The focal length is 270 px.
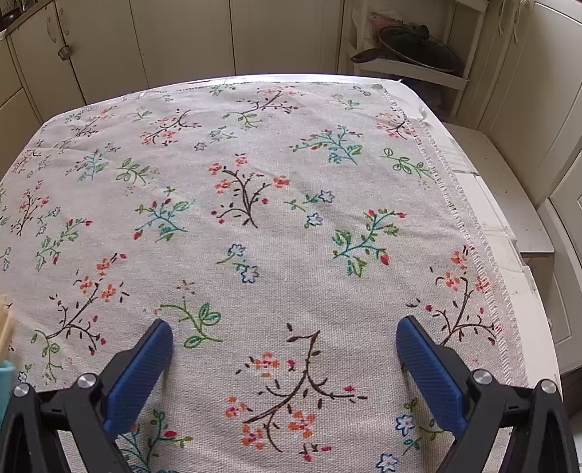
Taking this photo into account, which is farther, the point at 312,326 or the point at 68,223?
the point at 68,223

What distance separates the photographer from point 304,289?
0.407ft

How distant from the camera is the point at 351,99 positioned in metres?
0.236

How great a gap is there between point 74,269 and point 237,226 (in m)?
0.108

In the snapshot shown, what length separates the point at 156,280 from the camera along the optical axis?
125mm

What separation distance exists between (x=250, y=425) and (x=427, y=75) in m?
0.849

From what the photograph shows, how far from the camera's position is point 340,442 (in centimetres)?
8.3

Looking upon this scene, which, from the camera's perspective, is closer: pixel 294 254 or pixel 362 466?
pixel 362 466

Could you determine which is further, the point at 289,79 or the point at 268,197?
the point at 289,79

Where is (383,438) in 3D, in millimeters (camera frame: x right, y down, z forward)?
(38, 81, 82)

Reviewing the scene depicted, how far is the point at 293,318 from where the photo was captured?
0.116 meters

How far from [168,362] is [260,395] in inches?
1.69

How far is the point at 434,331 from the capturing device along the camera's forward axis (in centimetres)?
11.0

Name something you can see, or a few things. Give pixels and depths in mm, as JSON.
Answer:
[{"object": "white rack", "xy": [427, 73], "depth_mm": 602}, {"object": "floral tablecloth", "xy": [267, 198], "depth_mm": 157}]

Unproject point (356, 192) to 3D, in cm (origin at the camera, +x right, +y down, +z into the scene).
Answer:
(4.0, -2.7, 16.1)

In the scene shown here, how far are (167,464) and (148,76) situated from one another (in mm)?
1185

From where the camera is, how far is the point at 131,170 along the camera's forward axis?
0.176 meters

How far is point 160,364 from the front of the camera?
0.298 feet
